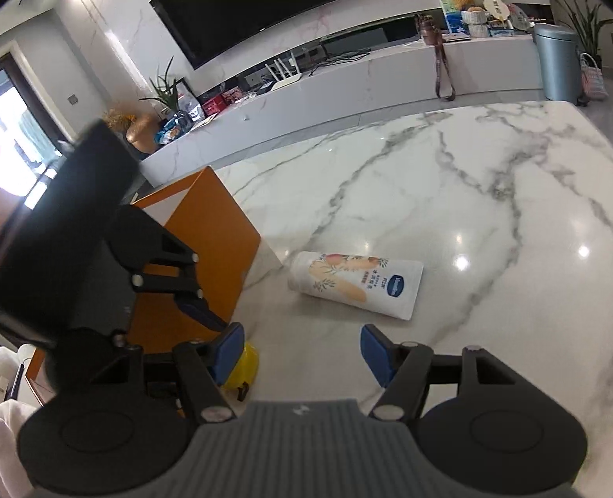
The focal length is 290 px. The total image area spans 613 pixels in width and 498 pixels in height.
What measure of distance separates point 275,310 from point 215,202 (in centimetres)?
12.9

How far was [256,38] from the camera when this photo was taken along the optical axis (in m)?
1.489

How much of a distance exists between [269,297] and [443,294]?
0.164 meters

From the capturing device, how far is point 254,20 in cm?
132.4

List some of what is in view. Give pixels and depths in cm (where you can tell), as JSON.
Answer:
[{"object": "box", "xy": [199, 251]}, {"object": "tube", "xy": [356, 283], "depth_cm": 23.5}, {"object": "TV bench", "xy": [347, 86], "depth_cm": 142.5}, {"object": "table", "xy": [484, 200], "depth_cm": 24.7}]

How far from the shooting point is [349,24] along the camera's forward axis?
1.322 m

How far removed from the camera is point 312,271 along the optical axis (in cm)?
25.1

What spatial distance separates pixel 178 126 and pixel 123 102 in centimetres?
75.8

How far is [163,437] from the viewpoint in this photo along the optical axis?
0.044 meters

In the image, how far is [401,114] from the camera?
1.323 metres

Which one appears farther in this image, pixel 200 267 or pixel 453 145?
pixel 453 145

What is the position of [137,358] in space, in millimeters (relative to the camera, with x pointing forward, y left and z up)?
(71, 49, -31)

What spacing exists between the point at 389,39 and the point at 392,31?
55 mm

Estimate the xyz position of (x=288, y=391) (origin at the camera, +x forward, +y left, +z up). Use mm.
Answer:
(207, 14, -110)

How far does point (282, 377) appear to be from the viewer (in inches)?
8.57

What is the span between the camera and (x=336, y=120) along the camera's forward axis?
158.0 cm

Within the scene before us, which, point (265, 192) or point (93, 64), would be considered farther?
point (93, 64)

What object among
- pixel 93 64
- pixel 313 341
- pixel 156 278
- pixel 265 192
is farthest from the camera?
pixel 93 64
